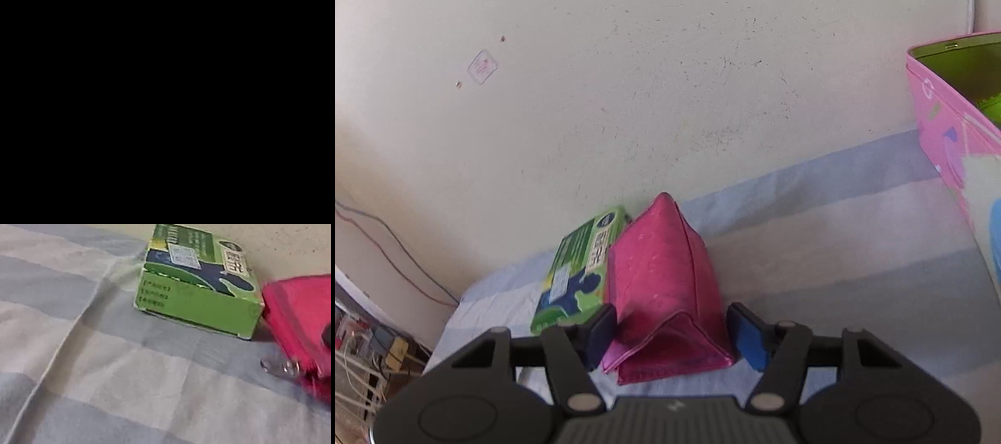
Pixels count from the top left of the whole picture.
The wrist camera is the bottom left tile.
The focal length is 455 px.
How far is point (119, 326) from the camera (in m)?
0.267
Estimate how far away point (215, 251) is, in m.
0.335
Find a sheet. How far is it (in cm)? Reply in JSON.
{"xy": [54, 361], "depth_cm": 22.4}
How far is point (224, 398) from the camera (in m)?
0.233
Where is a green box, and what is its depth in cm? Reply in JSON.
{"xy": [201, 279], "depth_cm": 27.8}
